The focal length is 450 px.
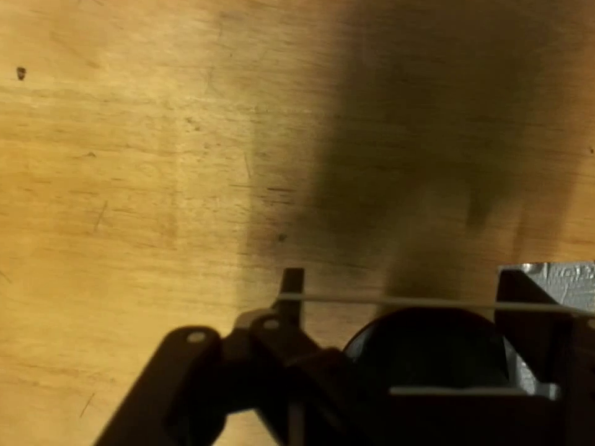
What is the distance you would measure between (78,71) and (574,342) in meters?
0.230

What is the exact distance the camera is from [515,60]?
19.7 cm

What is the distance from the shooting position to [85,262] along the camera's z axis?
241 millimetres

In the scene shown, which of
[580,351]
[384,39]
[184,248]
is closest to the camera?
[580,351]

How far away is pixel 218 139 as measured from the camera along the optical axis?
0.221 meters

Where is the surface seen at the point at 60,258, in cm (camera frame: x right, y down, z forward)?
(-12.3, 1.9, 24.2)

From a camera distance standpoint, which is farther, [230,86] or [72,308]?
[72,308]

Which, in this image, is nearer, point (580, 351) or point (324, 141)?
point (580, 351)

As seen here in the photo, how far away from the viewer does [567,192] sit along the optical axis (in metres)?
0.210

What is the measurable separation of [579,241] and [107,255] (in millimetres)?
236

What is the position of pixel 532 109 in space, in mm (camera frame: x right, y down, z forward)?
(106, -52, 202)

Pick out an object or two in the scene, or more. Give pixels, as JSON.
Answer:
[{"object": "thin pale rubber band", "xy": [354, 299]}]

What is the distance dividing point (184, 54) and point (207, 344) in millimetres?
153

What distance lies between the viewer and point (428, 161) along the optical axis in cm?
21.1

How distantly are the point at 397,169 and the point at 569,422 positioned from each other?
0.496 feet

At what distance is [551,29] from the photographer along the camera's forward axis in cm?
19.3

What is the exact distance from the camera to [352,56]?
205 millimetres

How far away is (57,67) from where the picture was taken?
22.3 cm
